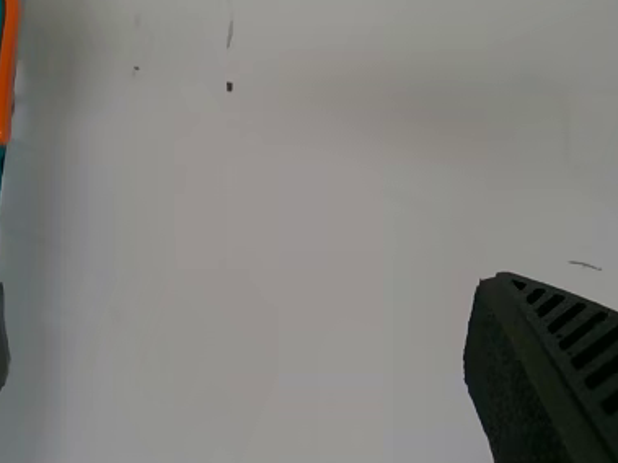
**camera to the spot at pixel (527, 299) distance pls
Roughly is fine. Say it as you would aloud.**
Ten centimetres

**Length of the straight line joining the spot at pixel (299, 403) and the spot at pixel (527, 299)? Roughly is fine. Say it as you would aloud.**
Twenty-nine centimetres

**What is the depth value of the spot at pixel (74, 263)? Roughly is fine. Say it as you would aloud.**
Thirty-six centimetres

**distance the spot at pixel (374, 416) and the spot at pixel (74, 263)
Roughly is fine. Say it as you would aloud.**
Twenty centimetres

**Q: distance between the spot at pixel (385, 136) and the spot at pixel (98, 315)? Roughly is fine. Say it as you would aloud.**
Twenty-one centimetres

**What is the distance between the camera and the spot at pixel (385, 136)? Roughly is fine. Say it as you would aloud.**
Forty-two centimetres

